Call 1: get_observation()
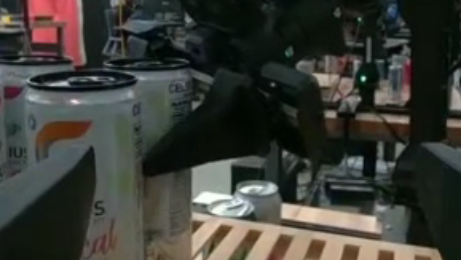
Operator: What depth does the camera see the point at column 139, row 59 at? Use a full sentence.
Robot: The distance from the camera to the point at column 139, row 59 is 0.340 metres.
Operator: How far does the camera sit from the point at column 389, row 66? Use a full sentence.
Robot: By my estimate, the point at column 389, row 66 is 2.061 metres from the camera.
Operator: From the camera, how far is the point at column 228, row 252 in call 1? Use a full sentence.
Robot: The camera is separated from the point at column 228, row 252 in call 1 by 0.421 metres.
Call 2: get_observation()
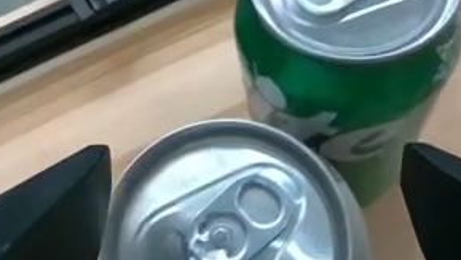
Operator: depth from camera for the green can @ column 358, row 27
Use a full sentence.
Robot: Seen from the camera, the green can @ column 358, row 27 lies at a depth of 0.123 metres.
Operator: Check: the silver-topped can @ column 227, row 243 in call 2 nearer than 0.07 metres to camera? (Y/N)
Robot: N
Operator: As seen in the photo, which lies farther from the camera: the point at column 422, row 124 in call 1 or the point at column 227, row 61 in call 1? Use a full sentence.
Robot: Ranking the point at column 422, row 124 in call 1 and the point at column 227, row 61 in call 1 by depth, the farther comes out as the point at column 422, row 124 in call 1.
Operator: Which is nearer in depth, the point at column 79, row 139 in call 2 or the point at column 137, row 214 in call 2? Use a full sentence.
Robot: Between the point at column 79, row 139 in call 2 and the point at column 137, row 214 in call 2, the one closer to the camera is the point at column 137, row 214 in call 2.
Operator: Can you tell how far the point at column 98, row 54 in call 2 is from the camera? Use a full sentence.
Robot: The point at column 98, row 54 in call 2 appears at a camera distance of 0.276 metres.
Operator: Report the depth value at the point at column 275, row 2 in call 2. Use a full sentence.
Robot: The distance between the lens and the point at column 275, row 2 in call 2 is 0.130 metres.
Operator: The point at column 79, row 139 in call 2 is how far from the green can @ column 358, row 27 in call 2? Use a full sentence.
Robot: Between the green can @ column 358, row 27 in call 2 and the point at column 79, row 139 in call 2, the distance is 0.176 metres.
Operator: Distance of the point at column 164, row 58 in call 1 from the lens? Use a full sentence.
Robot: The estimated depth of the point at column 164, row 58 in call 1 from the camera is 0.364 metres.
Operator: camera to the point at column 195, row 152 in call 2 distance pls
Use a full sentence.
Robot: The estimated depth of the point at column 195, row 152 in call 2 from the camera is 0.120 metres.
